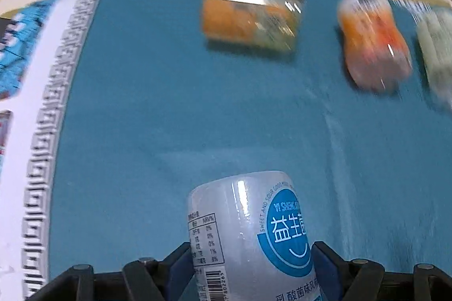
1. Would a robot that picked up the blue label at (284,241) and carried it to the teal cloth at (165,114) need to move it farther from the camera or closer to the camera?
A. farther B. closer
A
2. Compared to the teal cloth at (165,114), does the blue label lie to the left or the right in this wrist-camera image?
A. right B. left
A
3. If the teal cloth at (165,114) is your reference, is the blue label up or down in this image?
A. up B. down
B
